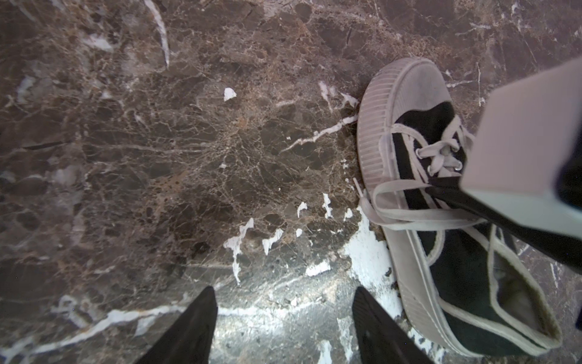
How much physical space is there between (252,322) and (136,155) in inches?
5.39

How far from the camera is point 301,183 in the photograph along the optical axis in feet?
0.565

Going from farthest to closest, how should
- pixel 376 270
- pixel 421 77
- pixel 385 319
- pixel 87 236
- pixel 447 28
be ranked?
pixel 447 28 > pixel 376 270 > pixel 421 77 > pixel 87 236 > pixel 385 319

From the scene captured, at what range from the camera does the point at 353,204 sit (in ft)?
0.621

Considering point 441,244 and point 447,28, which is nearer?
point 441,244

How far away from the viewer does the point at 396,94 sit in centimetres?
16.6

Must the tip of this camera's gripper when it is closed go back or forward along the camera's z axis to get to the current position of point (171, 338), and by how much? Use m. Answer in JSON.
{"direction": "back", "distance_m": 0.029}

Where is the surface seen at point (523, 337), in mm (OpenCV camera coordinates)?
(175, 105, 147)

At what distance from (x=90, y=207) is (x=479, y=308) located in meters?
0.271

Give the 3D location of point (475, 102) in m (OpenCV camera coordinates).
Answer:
(0.248, -0.095, 0.261)

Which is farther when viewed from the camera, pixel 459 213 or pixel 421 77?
pixel 421 77

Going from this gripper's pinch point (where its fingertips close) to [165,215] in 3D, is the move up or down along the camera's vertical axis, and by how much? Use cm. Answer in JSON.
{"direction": "up", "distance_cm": 3.0}

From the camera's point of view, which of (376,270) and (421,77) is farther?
(376,270)

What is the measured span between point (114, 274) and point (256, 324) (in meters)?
0.100

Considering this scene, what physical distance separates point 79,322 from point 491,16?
53.1 cm

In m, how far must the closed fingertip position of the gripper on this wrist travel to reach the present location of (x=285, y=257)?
0.070

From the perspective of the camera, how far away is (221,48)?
156mm

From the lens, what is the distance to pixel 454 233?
0.500 ft

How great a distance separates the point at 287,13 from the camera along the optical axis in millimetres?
176

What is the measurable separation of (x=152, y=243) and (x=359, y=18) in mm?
260

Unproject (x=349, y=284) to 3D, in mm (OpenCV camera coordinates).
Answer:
(61, 86, 183)

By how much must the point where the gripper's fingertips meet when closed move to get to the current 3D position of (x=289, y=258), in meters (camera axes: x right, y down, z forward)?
(0.007, 0.008, 0.071)

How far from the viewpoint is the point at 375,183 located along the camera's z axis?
0.582ft

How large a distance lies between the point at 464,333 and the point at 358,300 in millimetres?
149

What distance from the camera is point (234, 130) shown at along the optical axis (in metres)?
0.155

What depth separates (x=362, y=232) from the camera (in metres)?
0.191

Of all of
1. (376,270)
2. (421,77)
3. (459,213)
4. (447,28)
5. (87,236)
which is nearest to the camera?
(87,236)
